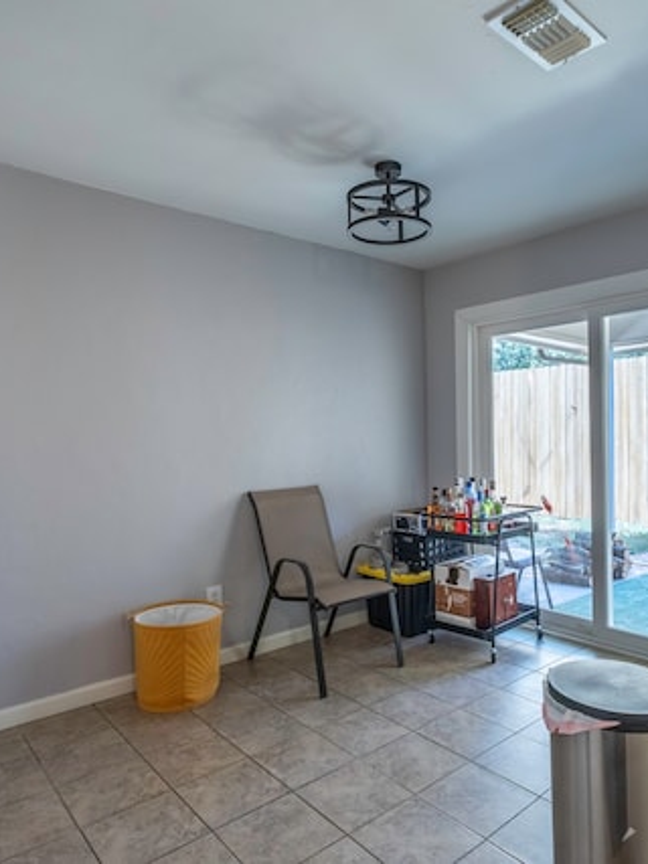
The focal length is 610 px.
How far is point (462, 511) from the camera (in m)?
3.620
